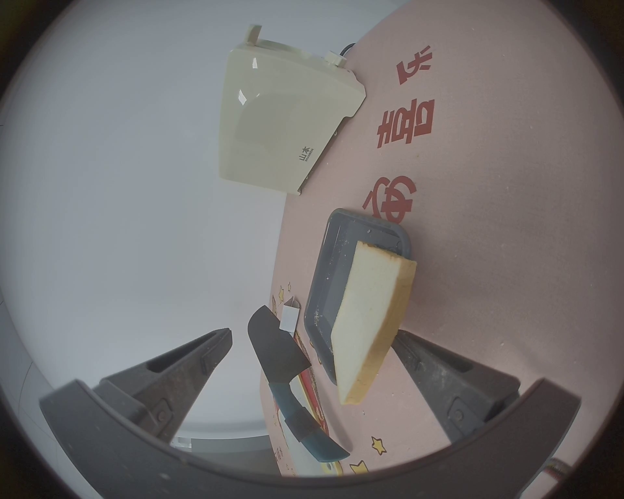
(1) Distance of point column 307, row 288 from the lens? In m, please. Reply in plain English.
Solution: Point column 307, row 288 is at a depth of 0.251 m.
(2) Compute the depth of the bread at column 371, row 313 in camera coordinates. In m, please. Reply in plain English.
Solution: From the lens, the bread at column 371, row 313 is about 0.087 m away.
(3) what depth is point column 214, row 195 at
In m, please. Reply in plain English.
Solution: Point column 214, row 195 has a depth from the camera of 0.364 m.
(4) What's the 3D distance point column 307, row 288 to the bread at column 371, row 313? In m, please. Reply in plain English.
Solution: The segment joining point column 307, row 288 and the bread at column 371, row 313 has a length of 0.171 m.
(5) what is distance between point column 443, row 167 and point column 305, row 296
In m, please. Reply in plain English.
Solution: The real-world distance between point column 443, row 167 and point column 305, row 296 is approximately 0.232 m.
